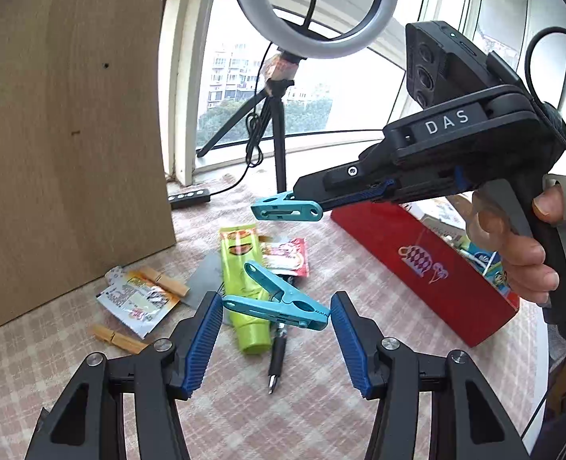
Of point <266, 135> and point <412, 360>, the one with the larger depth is point <266, 135>.
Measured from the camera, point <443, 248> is 240 millimeters away.
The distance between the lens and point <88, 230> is 181 millimeters.
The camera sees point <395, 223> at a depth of 285 millimeters.
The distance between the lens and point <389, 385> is 57 millimeters.
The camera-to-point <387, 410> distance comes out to 48 millimeters.
